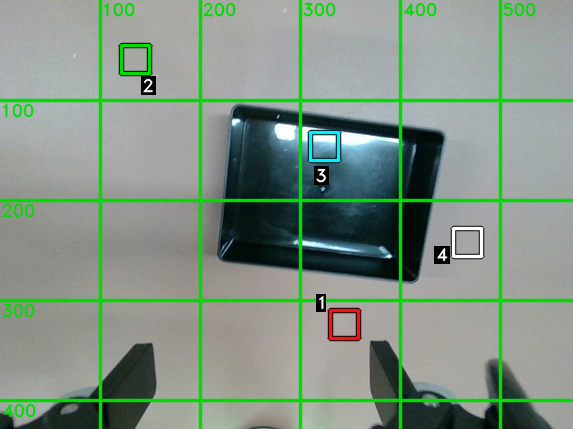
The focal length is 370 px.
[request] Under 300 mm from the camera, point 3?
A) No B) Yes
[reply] A
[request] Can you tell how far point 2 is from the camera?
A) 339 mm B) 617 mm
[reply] B
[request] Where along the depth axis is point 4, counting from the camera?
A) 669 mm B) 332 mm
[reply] A
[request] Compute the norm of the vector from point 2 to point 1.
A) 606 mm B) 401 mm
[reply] A
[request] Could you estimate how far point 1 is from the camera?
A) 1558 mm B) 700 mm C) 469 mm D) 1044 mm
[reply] B
